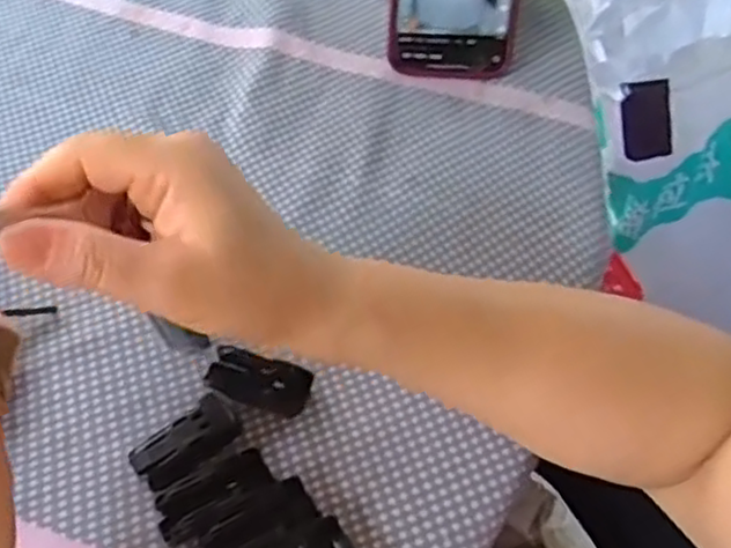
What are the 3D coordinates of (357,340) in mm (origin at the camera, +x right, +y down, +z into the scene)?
(-3, 24, 289)

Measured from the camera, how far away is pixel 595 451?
34.6 cm

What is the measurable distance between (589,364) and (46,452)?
23.1 centimetres

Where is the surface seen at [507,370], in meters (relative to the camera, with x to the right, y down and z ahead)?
(0.057, 0.038, 0.329)

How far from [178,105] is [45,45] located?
10.7 centimetres

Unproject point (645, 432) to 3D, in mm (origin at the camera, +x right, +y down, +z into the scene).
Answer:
(116, 65, 345)

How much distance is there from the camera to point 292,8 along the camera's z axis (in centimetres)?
51.2

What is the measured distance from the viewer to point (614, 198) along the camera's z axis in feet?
3.202

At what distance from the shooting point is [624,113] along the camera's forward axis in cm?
87.3

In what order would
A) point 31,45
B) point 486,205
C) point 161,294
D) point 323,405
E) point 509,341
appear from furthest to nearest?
point 31,45
point 486,205
point 323,405
point 509,341
point 161,294

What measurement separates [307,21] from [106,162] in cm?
29.1

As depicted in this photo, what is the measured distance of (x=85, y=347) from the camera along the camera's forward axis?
359 mm

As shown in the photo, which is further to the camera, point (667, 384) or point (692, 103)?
point (692, 103)

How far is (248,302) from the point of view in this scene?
257 millimetres

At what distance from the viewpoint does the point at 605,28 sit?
3.261 feet

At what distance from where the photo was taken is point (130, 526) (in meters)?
0.317

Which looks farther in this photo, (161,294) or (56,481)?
(56,481)

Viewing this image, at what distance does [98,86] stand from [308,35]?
5.44 inches

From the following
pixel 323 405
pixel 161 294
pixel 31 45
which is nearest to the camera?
pixel 161 294

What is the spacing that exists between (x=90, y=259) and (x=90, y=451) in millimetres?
132

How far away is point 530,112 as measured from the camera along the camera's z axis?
1.556 ft

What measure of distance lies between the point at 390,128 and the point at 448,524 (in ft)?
0.740

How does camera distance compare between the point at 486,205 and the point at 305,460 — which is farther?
the point at 486,205
